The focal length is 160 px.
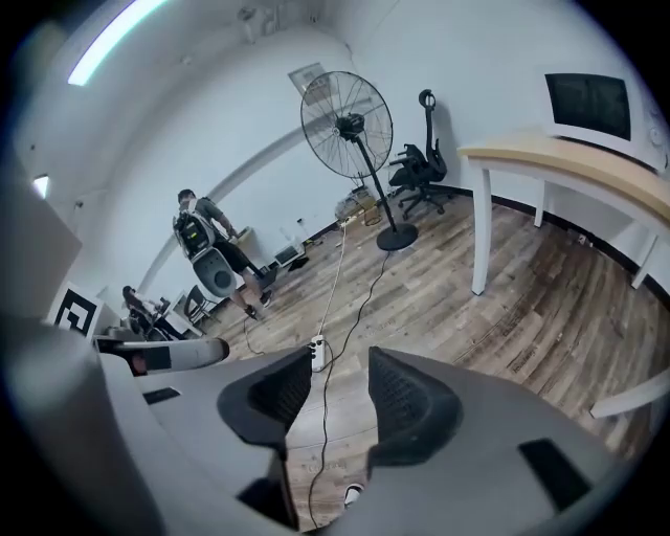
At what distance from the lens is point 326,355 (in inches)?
40.21

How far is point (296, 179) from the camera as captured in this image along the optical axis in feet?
6.94

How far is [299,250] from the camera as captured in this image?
238.5 cm

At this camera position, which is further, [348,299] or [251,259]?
[251,259]

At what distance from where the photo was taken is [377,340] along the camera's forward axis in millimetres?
929

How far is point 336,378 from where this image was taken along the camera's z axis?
34.28 inches

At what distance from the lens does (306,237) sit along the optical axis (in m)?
2.59

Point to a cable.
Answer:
(324,425)

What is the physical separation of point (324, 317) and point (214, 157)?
8.340 ft

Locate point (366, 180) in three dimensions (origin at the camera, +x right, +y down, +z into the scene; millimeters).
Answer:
(442, -1376, 2248)

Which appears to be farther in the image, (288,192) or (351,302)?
(288,192)

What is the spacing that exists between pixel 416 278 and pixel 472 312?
454 mm

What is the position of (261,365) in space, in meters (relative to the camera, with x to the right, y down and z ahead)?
(-0.039, 0.048, 0.069)

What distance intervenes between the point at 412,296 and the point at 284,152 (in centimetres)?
238.5

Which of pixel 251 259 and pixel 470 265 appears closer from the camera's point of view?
pixel 470 265

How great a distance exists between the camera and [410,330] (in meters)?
0.87

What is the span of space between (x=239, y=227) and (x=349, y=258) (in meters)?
1.81

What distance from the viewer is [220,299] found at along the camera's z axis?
2768 mm
